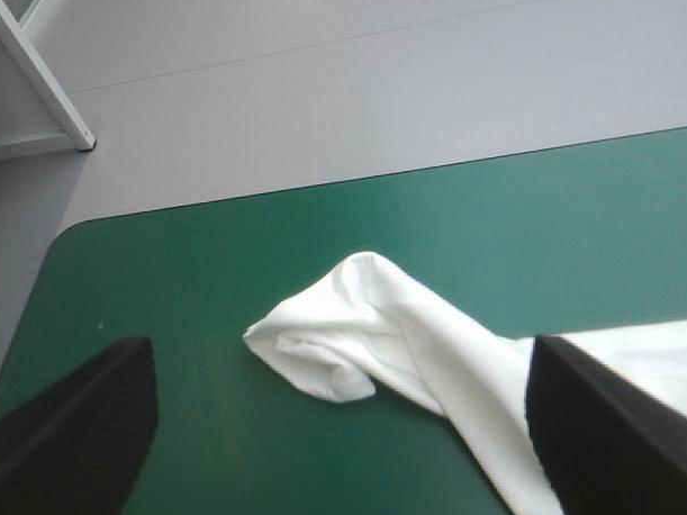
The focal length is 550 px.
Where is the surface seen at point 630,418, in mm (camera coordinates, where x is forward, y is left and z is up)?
(85, -43, -24)

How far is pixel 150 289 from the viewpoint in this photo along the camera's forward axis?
0.436 meters

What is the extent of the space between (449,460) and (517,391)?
0.054 m

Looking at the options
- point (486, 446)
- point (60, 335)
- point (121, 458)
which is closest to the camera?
point (121, 458)

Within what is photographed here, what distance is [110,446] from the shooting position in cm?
10.1

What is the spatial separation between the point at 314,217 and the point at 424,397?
0.185 m

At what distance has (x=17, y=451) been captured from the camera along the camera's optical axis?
0.075m

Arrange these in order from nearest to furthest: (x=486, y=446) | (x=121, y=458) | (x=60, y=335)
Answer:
1. (x=121, y=458)
2. (x=486, y=446)
3. (x=60, y=335)

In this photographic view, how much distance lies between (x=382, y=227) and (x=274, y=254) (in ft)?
0.288

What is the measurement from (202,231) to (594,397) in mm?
413

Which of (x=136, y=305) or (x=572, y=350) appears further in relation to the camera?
(x=136, y=305)

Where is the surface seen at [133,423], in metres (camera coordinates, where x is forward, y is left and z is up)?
(0.109, 0.040, -0.032)

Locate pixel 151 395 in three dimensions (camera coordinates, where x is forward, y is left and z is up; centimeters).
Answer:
(11.9, 4.0, -2.9)

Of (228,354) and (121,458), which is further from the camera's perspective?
(228,354)

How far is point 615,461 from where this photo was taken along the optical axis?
0.088m

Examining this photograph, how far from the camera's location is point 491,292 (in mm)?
379

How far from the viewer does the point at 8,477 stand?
0.233 feet

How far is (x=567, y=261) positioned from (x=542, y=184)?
0.263ft

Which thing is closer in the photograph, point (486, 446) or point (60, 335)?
point (486, 446)

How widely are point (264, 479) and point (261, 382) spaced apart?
0.061 meters

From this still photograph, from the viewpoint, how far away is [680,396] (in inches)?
12.15

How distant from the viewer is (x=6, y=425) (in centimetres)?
8.3

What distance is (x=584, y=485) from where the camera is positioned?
9.9 centimetres
